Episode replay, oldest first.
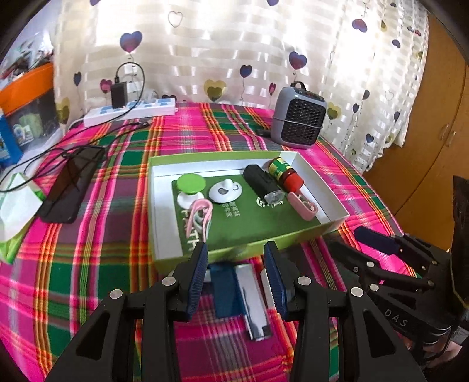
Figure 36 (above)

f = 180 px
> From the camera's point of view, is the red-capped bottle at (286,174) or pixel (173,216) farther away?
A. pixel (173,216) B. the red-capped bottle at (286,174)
B. the red-capped bottle at (286,174)
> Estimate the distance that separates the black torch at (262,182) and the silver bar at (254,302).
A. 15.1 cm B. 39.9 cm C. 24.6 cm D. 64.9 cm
A. 15.1 cm
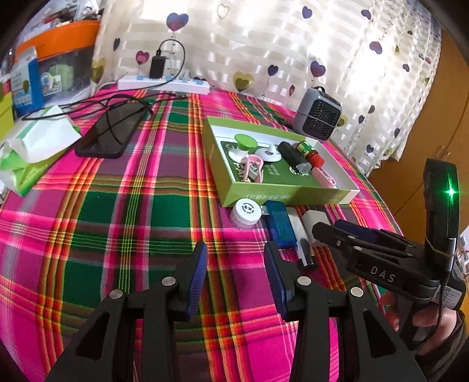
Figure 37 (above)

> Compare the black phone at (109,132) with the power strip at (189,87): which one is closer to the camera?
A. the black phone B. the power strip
A. the black phone
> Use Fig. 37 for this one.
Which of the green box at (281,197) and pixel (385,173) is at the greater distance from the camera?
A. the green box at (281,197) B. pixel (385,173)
B. pixel (385,173)
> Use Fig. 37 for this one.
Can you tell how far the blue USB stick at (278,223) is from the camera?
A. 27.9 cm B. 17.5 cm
B. 17.5 cm
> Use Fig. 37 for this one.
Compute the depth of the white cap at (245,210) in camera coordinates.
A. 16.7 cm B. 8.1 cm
A. 16.7 cm
